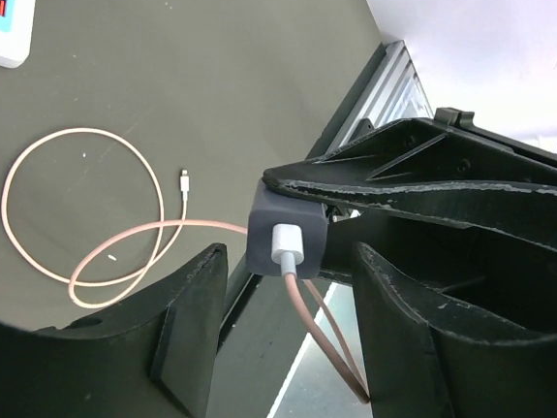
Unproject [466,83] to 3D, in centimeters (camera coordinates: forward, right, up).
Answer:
(70.8, 36.0, 23.9)

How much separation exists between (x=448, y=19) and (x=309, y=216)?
25.56 inches

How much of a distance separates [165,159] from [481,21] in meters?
0.567

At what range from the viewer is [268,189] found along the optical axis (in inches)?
5.98

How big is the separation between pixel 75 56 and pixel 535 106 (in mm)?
747

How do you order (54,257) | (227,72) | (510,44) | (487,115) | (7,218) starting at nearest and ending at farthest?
1. (7,218)
2. (54,257)
3. (227,72)
4. (510,44)
5. (487,115)

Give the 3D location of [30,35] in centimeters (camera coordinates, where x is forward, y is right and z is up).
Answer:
(26.2, -17.3, 12.1)

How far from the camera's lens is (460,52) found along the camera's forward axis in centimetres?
66.3

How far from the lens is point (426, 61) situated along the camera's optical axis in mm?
707

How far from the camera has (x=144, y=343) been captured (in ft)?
0.229

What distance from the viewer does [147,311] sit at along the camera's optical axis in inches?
3.26

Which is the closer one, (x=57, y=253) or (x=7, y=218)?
(x=7, y=218)

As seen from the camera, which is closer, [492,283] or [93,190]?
[492,283]

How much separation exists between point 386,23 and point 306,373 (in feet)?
2.000

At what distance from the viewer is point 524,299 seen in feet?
0.443

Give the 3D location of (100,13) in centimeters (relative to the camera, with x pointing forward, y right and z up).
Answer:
(31.9, -15.2, 16.6)

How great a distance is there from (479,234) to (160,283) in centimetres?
11.5

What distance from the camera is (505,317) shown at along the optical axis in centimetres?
13.9

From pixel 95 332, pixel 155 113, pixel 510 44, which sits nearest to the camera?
pixel 95 332

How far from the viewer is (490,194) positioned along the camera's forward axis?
131 millimetres

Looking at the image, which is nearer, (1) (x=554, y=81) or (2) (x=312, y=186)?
(2) (x=312, y=186)

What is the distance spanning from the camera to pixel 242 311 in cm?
43.6

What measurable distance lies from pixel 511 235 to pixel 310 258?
0.071m
